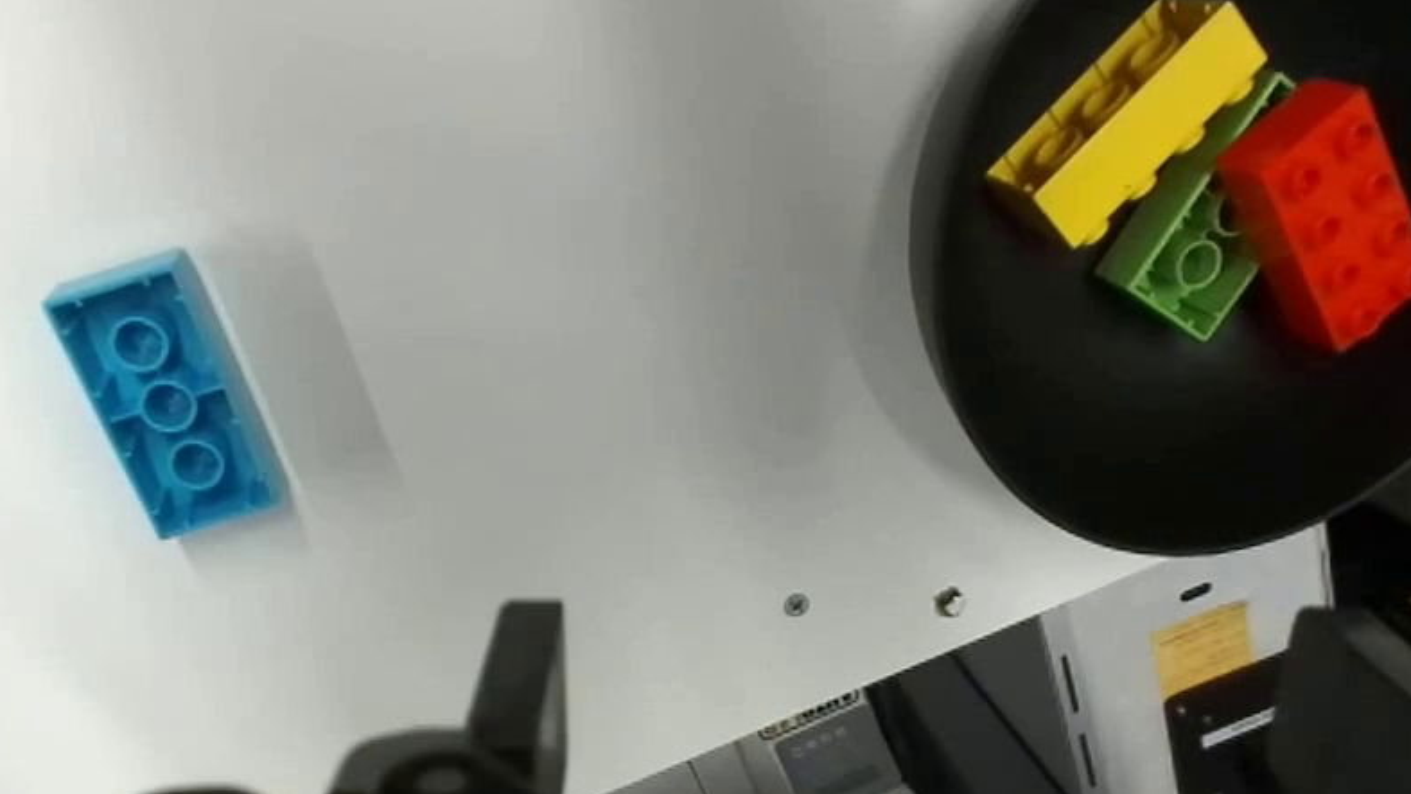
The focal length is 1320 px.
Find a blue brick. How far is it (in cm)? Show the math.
Location: (133, 318)
Edges: (111, 269), (220, 522)
Apparent size = √((220 − 111)² + (522 − 269)²) = 275 px
Actual size ≈ 6.8 cm
Depth = focal length × actual size / apparent size = 1320 × 6.8 / 275 = 32.6 cm
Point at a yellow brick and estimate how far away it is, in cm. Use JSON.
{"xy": [1178, 67], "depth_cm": 32.7}
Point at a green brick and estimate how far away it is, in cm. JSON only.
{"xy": [1178, 261], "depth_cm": 35.5}
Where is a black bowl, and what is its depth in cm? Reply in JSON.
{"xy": [1178, 444], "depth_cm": 37.7}
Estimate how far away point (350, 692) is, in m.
0.389
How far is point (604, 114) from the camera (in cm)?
33.7
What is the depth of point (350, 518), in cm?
36.8
